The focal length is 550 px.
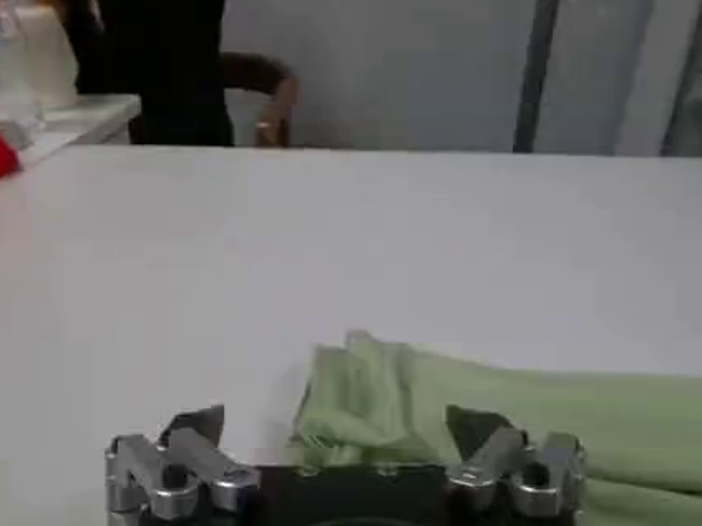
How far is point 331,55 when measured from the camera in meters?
1.773

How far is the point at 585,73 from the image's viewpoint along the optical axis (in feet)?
5.807

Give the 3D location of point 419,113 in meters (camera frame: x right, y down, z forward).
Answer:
(0.220, -0.492, 1.852)

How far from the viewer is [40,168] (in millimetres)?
569

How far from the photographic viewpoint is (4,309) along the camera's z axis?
1.100ft

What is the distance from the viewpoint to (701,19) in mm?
1428

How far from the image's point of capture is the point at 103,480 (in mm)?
226

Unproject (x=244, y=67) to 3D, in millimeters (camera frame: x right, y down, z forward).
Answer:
(-279, -508, 1421)

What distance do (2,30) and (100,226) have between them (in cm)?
38.6

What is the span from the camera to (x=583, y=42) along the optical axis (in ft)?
5.681

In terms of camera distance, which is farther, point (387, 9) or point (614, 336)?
point (387, 9)

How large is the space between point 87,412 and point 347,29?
1.685 meters

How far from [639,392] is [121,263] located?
0.341 m

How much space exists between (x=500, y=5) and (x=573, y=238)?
1483 millimetres

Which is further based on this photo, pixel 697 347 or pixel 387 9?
pixel 387 9

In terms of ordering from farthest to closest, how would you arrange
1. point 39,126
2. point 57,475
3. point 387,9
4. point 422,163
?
point 387,9 > point 39,126 > point 422,163 > point 57,475

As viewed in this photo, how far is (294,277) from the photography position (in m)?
0.383

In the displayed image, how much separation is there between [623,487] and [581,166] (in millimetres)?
439

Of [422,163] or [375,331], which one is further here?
[422,163]

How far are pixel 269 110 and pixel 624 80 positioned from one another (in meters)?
1.214

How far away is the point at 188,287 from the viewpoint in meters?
0.368

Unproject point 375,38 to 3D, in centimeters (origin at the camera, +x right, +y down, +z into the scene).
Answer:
(7.3, -70.1, 175.0)

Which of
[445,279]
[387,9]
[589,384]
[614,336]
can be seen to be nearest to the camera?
[589,384]
